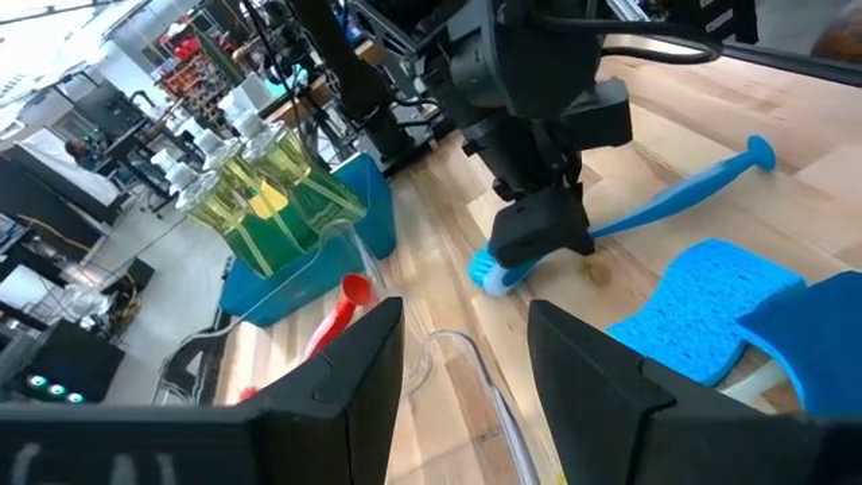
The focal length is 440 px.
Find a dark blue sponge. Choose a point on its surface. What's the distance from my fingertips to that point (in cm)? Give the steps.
Where the fingertips would meet: at (474, 323), depth ≈ 11.0 cm
Dark blue sponge: at (719, 280), depth ≈ 29.0 cm
Ahead = object depth - fingertip depth = 29.0 - 11.0 = 18.0 cm
Right of the fingertips ≈ 18.1 cm
Down from the fingertips ≈ 0.4 cm
Total distance = √(ahead² + right² + down²) = √(18.0² + 18.1² + 0.4²) = 25.5 cm
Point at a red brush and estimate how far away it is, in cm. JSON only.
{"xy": [357, 291], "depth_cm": 34.1}
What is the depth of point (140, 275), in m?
4.327
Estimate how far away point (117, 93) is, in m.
4.475
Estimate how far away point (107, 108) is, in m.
4.472
